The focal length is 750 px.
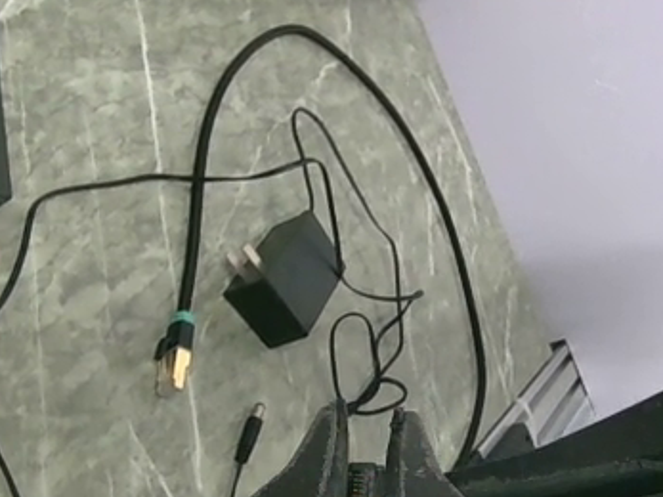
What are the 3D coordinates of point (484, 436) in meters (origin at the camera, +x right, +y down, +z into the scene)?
(0.127, 0.156, 0.601)

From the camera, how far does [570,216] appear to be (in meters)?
0.78

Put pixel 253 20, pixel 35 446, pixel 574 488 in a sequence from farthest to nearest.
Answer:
pixel 253 20 → pixel 35 446 → pixel 574 488

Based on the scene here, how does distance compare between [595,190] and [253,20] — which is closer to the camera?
[253,20]

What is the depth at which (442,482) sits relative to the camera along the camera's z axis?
98 millimetres

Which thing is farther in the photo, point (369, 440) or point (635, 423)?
point (635, 423)

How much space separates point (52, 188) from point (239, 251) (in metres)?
0.12

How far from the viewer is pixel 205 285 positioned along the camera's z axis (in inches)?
16.21

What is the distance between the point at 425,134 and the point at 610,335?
302mm

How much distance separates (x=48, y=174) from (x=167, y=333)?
0.296 ft

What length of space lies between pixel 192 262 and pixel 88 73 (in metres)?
0.11

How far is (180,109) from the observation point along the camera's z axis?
44.7 centimetres

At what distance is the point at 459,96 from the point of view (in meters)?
0.81

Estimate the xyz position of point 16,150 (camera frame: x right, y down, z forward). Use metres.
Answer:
(-0.138, -0.042, 0.351)

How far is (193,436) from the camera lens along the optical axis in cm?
36.9

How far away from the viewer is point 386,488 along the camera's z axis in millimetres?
97

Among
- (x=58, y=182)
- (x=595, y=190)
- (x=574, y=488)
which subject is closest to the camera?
(x=574, y=488)

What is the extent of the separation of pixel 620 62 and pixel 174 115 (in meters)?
0.47

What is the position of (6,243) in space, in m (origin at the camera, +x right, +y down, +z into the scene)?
(-0.136, -0.001, 0.331)

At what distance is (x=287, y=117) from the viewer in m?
0.53

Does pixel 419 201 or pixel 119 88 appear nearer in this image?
pixel 119 88

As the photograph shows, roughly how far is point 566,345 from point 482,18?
35.7 cm

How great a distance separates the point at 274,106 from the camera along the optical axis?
52.0 cm
